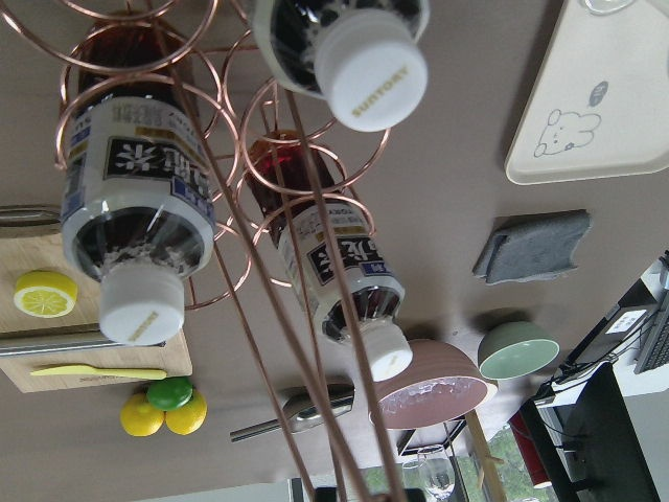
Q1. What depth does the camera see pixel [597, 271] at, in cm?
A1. about 74.5 cm

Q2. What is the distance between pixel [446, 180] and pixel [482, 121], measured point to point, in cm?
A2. about 7.7 cm

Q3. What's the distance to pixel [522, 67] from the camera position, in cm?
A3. about 44.0 cm

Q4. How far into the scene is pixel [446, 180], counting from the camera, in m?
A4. about 0.534 m

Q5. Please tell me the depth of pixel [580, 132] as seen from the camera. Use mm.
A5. about 513 mm

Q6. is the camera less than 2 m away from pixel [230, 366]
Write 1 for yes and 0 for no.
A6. 1

